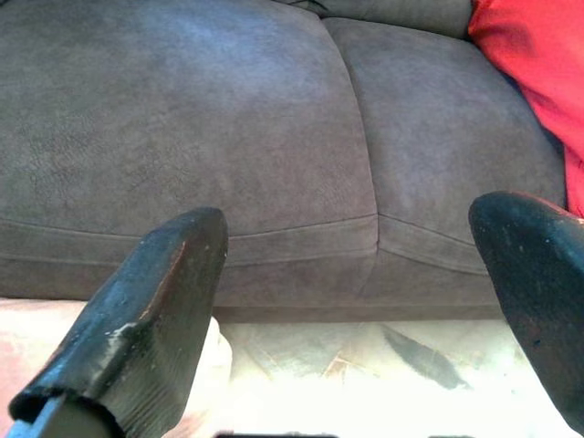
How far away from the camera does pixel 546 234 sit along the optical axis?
68 mm

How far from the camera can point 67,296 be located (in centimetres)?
40.2

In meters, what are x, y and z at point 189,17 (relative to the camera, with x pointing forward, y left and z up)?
(0.499, 0.139, 0.266)

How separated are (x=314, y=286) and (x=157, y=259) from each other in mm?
409

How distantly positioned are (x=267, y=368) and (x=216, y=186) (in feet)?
1.40

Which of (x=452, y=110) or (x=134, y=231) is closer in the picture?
(x=134, y=231)

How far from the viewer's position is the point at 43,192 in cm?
33.0

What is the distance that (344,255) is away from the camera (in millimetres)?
429

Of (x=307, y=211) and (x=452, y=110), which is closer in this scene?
(x=307, y=211)

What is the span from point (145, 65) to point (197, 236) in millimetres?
402

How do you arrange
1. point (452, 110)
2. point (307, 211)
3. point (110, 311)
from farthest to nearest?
point (452, 110)
point (307, 211)
point (110, 311)

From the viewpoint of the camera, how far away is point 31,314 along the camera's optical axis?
386 mm

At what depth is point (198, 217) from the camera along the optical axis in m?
0.08

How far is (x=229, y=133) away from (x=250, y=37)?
0.19 metres

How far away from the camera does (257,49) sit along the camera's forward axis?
1.601ft

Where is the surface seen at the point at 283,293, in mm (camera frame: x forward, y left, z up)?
(464, 10, -102)

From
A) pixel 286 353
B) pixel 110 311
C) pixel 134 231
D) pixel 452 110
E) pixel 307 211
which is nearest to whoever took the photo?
pixel 110 311

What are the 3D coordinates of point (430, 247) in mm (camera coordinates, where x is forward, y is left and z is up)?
(452, -172, -43)

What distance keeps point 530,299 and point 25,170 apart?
1.274 ft

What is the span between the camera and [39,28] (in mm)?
415

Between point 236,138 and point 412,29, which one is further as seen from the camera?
point 412,29

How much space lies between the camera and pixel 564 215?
7.0 cm

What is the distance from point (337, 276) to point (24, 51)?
42.3cm
